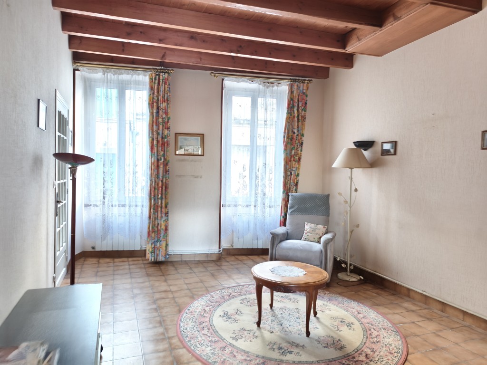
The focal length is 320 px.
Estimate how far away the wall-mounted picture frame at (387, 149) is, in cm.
406.4
